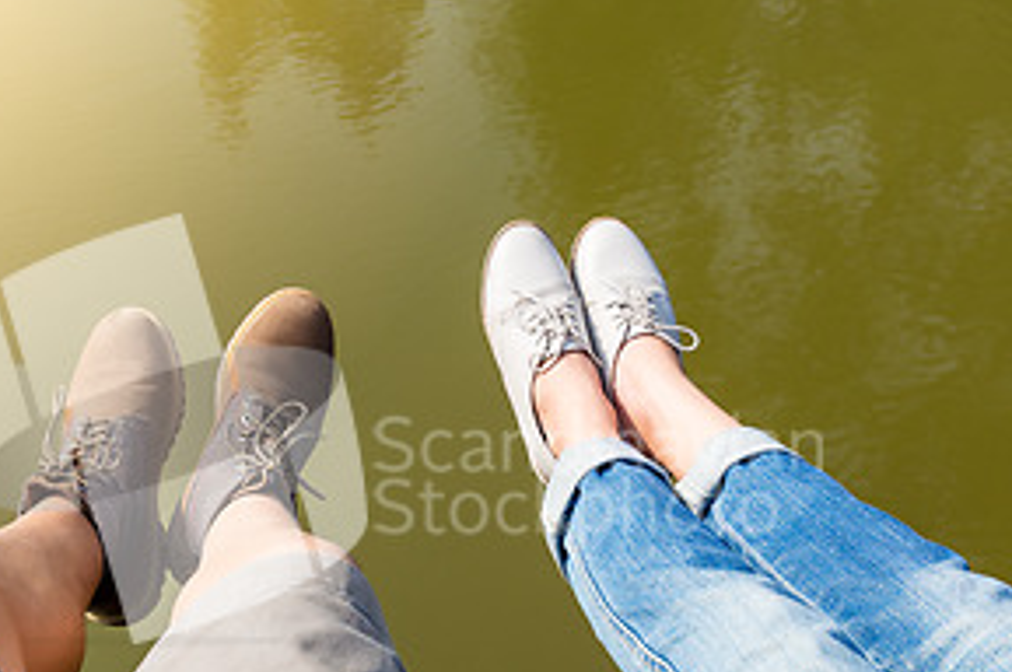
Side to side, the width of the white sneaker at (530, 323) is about 90 millimeters.
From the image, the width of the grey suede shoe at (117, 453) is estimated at 104 millimeters.
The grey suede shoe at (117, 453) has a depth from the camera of 983 millimeters.
